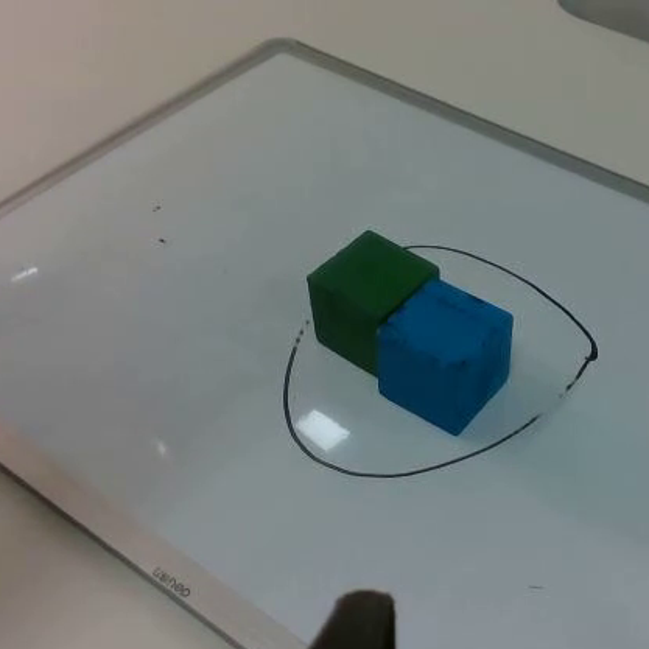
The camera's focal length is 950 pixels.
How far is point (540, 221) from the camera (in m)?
0.602
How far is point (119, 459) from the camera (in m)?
0.468
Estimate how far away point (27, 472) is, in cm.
46.3
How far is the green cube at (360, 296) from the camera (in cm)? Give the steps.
Real size ≈ 6.5 cm
Endpoints: (328, 346), (394, 244)
Size in the image = √((394 − 328)² + (346 − 244)²) = 121 px
Depth = focal length × real size / size in the image = 950 × 6.5 / 121 = 51.0 cm
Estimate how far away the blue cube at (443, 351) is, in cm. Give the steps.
Real size ≈ 6.5 cm
Endpoints: (414, 411), (471, 297)
Size in the image = √((471 − 414)² + (411 − 297)²) = 127 px
Depth = focal length × real size / size in the image = 950 × 6.5 / 127 = 48.6 cm
